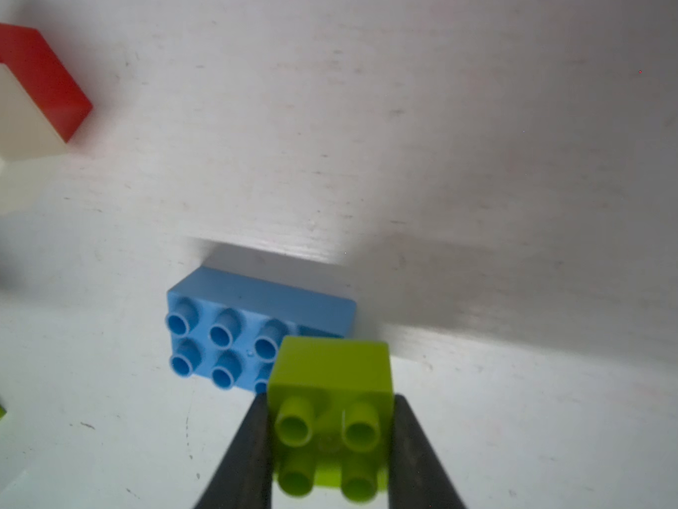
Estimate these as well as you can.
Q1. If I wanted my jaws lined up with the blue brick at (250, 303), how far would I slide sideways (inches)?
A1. Left: 1.0 in

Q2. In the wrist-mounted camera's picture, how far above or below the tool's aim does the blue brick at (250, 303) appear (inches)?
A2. Up: 0.6 in

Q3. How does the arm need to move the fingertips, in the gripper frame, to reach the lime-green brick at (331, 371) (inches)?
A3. Right: 0.0 in / up: 0.7 in / back: 0.0 in

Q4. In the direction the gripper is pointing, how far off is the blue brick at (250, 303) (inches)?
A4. 1.0 in

